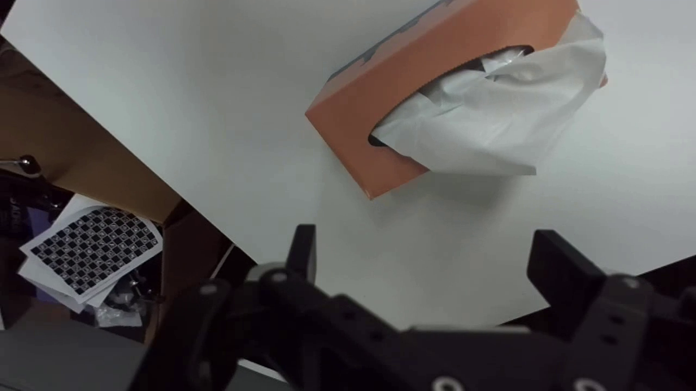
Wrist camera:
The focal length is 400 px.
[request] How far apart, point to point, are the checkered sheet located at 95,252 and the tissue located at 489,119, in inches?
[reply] Estimated: 45.8 in.
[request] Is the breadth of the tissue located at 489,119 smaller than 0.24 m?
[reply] Yes.
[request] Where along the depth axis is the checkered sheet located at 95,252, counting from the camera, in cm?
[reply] Approximately 110.8 cm.
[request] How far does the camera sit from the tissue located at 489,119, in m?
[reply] The camera is 0.303 m from the tissue located at 489,119.
